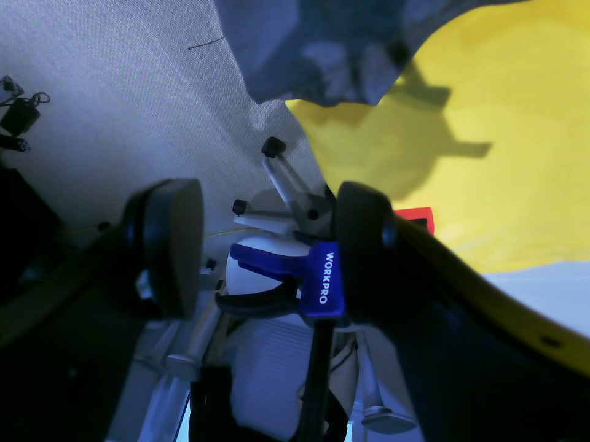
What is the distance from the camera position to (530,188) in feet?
0.738

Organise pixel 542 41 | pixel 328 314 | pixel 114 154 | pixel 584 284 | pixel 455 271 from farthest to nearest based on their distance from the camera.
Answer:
pixel 114 154, pixel 584 284, pixel 328 314, pixel 542 41, pixel 455 271

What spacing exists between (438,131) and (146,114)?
103.0 cm

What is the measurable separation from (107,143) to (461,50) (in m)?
1.255

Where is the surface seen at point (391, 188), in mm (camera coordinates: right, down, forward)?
(68, -23, 247)

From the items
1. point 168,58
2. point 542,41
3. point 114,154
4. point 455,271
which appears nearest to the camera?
point 455,271

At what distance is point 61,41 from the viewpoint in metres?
0.878

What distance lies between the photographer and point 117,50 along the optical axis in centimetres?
87.5

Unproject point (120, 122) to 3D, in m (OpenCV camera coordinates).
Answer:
(-0.578, -0.326, 1.064)

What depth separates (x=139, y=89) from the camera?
957 millimetres

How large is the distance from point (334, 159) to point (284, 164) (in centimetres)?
86.1

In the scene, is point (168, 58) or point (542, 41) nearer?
point (542, 41)

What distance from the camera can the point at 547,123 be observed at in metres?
0.187

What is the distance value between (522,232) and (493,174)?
7.0cm

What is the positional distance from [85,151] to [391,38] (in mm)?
1346

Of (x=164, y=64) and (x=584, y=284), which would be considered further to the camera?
(x=164, y=64)

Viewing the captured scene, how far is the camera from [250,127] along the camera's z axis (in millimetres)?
1002

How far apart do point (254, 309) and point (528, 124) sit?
0.651 ft

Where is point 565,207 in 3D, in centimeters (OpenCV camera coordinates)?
(17.5, -0.9, 23.3)

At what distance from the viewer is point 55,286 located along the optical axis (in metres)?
0.064

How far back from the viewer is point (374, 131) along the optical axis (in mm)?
210

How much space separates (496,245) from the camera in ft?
0.919

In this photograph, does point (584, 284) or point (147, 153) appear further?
point (147, 153)
